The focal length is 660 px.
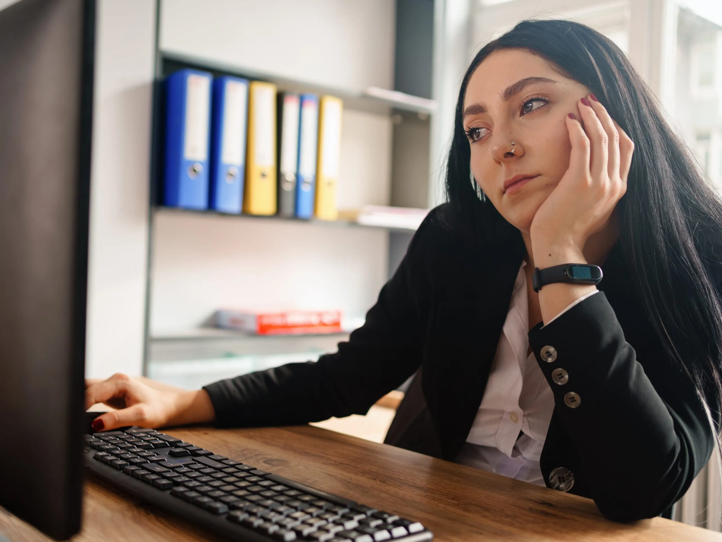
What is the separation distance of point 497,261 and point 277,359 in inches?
52.9

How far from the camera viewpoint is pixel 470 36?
291 centimetres

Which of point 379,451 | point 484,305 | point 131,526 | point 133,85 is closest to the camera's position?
point 131,526

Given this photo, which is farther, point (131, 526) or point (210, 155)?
point (210, 155)

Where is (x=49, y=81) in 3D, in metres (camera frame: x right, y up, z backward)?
(-0.20, 0.12, -0.42)

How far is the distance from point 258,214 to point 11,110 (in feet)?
5.54

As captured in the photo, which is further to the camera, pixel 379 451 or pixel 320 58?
pixel 320 58

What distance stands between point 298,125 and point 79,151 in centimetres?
184

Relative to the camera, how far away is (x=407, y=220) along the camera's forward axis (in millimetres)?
2614

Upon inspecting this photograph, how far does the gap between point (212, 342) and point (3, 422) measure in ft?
5.54

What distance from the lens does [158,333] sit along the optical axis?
2103mm

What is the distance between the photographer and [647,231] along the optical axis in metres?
0.99

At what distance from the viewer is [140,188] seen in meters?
2.02

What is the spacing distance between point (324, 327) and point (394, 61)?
4.08ft

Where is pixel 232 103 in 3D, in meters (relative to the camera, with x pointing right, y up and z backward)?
(-0.40, 0.52, -2.04)

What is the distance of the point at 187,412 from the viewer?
1008 mm

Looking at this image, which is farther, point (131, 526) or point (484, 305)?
point (484, 305)

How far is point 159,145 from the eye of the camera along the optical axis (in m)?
2.07

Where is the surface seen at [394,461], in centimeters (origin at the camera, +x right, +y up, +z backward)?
(4, -25, -87)

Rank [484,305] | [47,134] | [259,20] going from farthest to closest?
[259,20] > [484,305] > [47,134]

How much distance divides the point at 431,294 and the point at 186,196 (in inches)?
41.7

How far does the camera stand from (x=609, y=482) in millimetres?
732

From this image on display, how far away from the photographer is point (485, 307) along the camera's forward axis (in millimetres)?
1128
